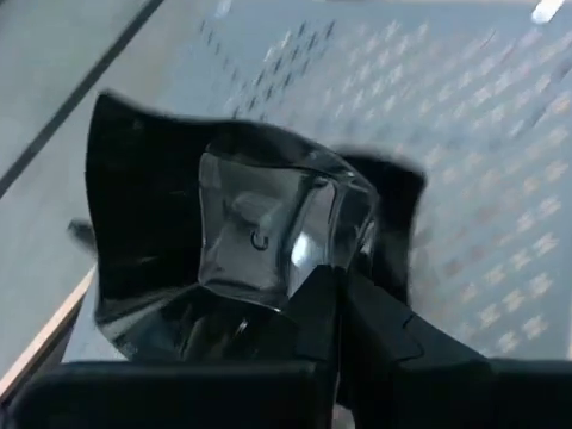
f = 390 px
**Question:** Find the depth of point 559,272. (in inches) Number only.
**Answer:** 5.6

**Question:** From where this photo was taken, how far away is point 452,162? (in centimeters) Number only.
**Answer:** 16.8

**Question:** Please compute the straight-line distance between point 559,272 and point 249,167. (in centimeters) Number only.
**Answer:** 12.4

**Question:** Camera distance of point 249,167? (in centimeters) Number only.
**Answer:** 12.4

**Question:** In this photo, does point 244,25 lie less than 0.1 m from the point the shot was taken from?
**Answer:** nope

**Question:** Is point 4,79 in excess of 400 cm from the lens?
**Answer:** nope

